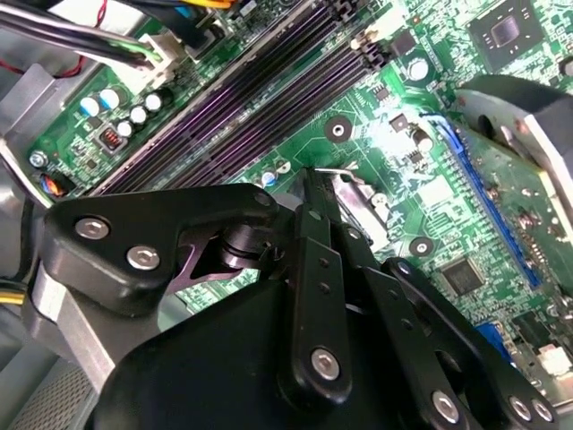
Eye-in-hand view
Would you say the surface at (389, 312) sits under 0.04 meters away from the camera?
no
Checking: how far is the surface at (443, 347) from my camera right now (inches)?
It's 3.9 inches away.
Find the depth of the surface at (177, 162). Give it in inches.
It's about 6.3 inches away.
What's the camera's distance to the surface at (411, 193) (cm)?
16.7 centimeters or so.
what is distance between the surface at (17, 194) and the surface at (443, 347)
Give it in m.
Straight line: 0.215 meters.
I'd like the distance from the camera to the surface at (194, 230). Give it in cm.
I'd say 9.3 centimeters.
